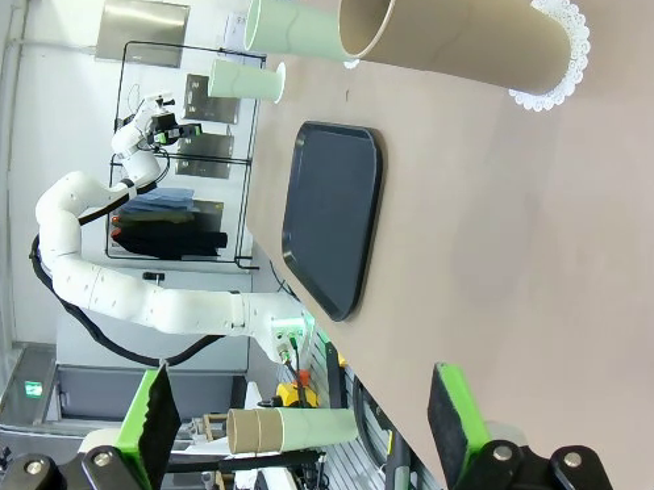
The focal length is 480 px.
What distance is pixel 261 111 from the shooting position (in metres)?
1.203

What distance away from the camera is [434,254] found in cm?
46.9

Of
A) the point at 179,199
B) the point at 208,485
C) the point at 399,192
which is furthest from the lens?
the point at 179,199

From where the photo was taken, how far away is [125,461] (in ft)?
0.305

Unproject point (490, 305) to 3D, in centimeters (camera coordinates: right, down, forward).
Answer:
(13.9, 5.1, 38.9)

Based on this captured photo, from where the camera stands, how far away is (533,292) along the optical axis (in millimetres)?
342

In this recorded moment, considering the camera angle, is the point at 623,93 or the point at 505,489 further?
the point at 623,93

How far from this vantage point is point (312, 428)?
0.857m

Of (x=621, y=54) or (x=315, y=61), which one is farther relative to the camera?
(x=315, y=61)

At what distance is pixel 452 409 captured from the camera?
0.112 m

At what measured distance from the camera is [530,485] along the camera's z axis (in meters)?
0.088

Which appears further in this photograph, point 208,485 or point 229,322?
point 208,485

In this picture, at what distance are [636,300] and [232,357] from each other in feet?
17.655

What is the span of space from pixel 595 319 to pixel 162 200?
440.1cm

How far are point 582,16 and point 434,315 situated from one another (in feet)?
0.999

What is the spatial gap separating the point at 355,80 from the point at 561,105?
0.389 metres

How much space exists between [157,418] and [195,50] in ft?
15.698

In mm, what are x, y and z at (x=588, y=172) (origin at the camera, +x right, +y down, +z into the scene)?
(182, -50, 297)

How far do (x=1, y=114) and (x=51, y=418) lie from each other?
309.8 cm

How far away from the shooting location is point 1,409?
348.4cm

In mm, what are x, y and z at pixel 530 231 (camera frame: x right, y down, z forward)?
(158, -10, 349)

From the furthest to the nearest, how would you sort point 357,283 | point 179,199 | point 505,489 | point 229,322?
point 179,199
point 229,322
point 357,283
point 505,489

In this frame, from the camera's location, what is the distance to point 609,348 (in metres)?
0.272
